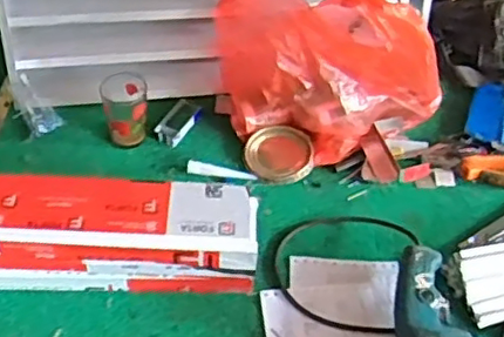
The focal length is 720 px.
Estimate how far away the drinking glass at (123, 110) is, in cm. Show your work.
Edges: (122, 73), (125, 148)
True size ≈ 11.0 cm
Apparent size = √((125 − 122)² + (148 − 73)²) = 75 px
Depth = focal length × true size ÷ apparent size = 720 × 11.0 ÷ 75 = 105.6 cm
